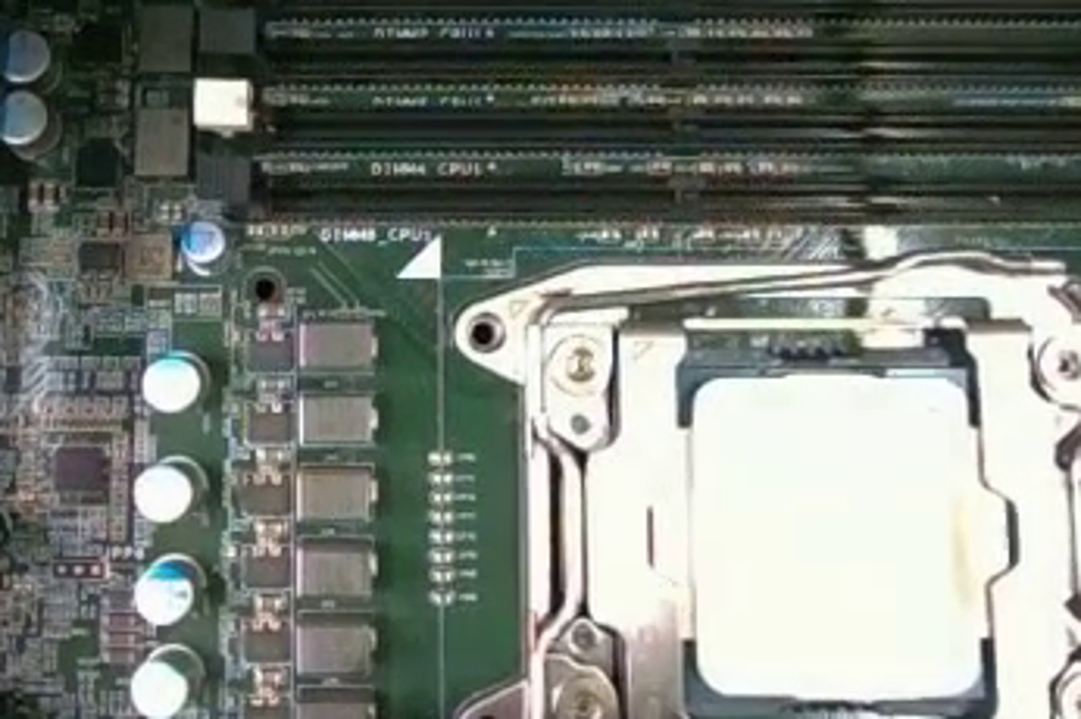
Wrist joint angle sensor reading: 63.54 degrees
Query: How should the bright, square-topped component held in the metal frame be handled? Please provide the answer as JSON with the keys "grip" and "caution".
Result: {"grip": "Release the metal frame first, then hold the component only by its edges.", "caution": "Guard against static discharge and avoid touching the contacts on the underside."}
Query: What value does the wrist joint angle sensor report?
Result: 63.54 degrees
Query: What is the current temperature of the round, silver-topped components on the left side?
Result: The photo cannot show their temperature.
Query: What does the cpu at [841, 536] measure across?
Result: roughly 4.4 cm
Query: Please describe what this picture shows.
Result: The picture shows a green computer motherboard with a processor secured in a metal socket frame, long dark memory slots above it, and rows of small electronic components to the left.
